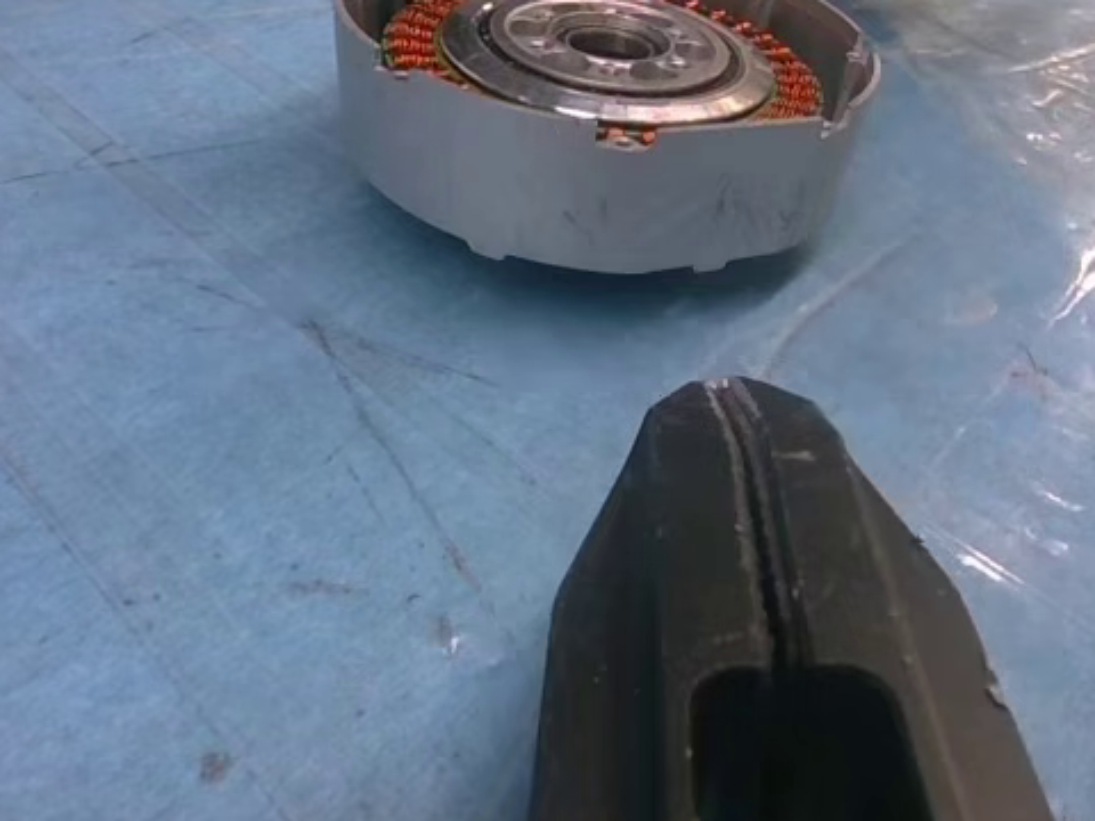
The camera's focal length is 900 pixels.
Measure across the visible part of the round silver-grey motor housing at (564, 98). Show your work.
True size ≈ 8.1 cm
Endpoints: (338, 70), (852, 134)
Size in pixels = √((852 - 338)² + (134 - 70)²) = 518 px
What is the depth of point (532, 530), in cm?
11.0
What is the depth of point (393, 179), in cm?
13.8
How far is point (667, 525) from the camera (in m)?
0.071
